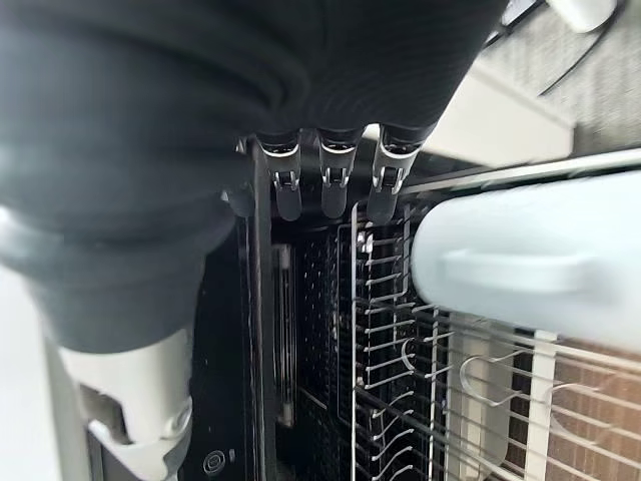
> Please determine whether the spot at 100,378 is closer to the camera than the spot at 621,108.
yes
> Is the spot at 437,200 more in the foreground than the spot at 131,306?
no
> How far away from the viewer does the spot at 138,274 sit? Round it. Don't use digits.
six centimetres
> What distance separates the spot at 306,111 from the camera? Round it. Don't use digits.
seven centimetres
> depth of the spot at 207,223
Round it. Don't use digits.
six centimetres
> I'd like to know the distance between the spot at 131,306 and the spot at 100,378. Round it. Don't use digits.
two centimetres
